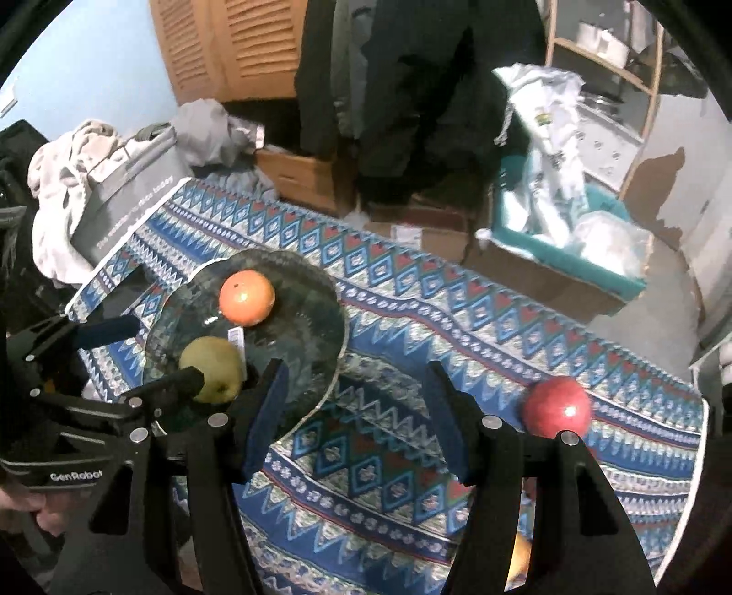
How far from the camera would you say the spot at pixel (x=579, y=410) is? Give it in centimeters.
About 17.6 centimeters from the camera.
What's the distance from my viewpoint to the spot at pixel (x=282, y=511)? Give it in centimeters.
About 19.2 centimeters from the camera.
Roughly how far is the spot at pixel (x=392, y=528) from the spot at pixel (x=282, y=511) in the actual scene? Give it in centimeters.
I get 10.0 centimeters.
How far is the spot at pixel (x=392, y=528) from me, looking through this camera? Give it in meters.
Its depth is about 0.187 meters.
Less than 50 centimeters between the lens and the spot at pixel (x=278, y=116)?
No
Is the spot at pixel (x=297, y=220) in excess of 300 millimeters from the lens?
Yes
